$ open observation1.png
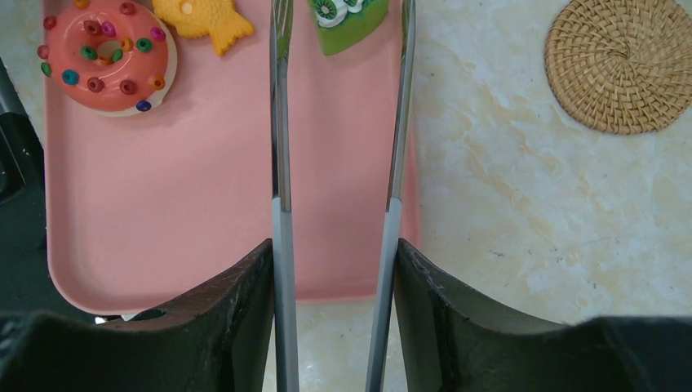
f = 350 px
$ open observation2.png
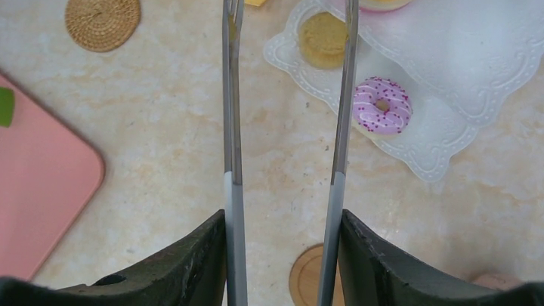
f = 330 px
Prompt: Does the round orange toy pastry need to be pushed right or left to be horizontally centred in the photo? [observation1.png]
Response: right

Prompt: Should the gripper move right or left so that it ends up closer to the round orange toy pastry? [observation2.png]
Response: right

